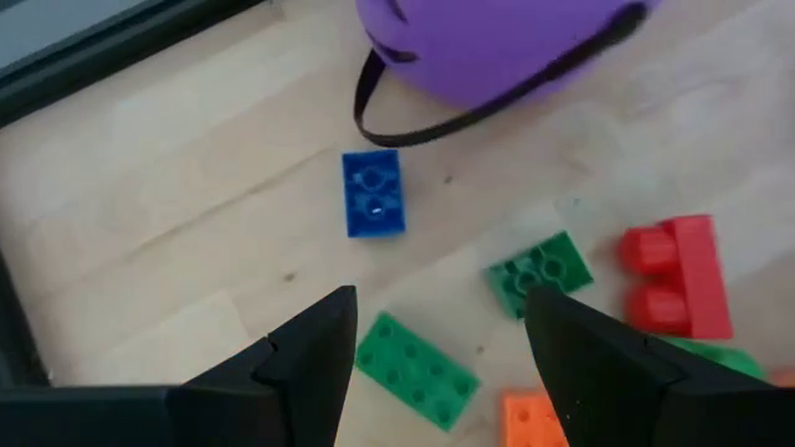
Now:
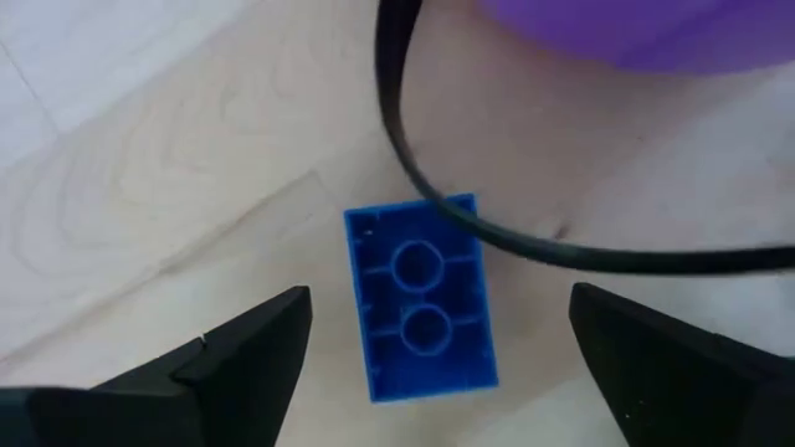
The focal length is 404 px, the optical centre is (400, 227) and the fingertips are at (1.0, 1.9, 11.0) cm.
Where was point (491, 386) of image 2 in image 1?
[401, 228]
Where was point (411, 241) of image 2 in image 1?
[370, 167]
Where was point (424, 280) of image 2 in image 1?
[375, 184]
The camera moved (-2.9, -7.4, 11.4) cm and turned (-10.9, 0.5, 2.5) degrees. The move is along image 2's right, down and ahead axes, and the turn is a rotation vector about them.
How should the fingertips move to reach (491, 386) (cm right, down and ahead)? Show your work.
Match in image 1: (401, 228)
Lens distortion: small
Corrected for the turn = (401, 228) rotated by (10.9, -0.5, -2.5) degrees = (396, 150)
Disparity in y = 150 - 386 = -236 px
Pixels from centre = 150 - 227 = -77 px
Depth = (focal length * move down - pixels from centre * move ahead) / disparity = (404 * (-7.4) - (-77) * 11.4) / (-236) = (-2989.6 - (-877.8)) / (-236) = -2111.8 / (-236) = 8.9 cm
Right of the camera = (x - centre x) * depth / focal length = (491 - 400) * 8.9 / 404 = 2.0 cm
Down from the camera = (y - centre y) * depth / focal length = (386 - 227) * 8.9 / 404 = 3.5 cm
From the fingertips = (right, down, depth) - fingertips = (2.0, 3.5, 8.9) - (1.0, 1.9, 11.0) = (1.0, 1.6, -2.1) cm
Between the fingers? yes
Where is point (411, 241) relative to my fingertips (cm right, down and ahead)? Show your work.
Match in image 1: (370, 167)
Lens distortion: small
Corrected for the turn = (370, 167) rotated by (10.9, -0.5, -2.5) degrees = (360, 87)
Disparity in y = 87 - 241 = -154 px
Pixels from centre = 87 - 227 = -140 px
Depth = (focal length * move down - pixels from centre * move ahead) / disparity = (404 * (-7.4) - (-140) * 11.4) / (-154) = (-2989.6 - (-1596)) / (-154) = -1393.6 / (-154) = 9.0 cm
Right of the camera = (x - centre x) * depth / focal length = (411 - 400) * 9.0 / 404 = 0.2 cm
Down from the camera = (y - centre y) * depth / focal length = (241 - 227) * 9.0 / 404 = 0.3 cm
From the fingertips = (right, down, depth) - fingertips = (0.2, 0.3, 9.0) - (1.0, 1.9, 11.0) = (-0.8, -1.6, -2.0) cm
Between the fingers? no
